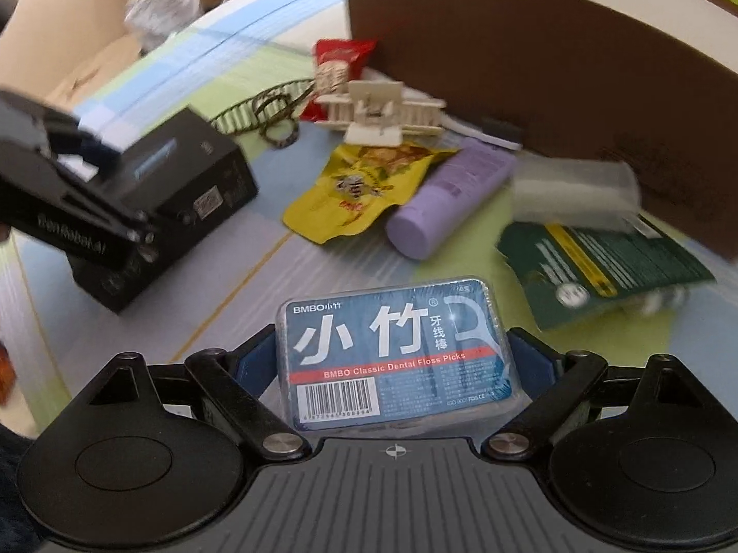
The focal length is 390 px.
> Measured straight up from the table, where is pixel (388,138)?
roughly 0.9 in
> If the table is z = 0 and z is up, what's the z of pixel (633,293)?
roughly 1.5 in
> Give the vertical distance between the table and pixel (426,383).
roughly 2.4 in
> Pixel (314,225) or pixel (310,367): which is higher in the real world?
pixel (310,367)
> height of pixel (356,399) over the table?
roughly 2.5 in
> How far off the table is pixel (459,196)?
roughly 0.9 in
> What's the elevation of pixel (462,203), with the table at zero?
roughly 0.8 in
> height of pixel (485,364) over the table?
roughly 2.3 in
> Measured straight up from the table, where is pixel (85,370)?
roughly 0.0 in
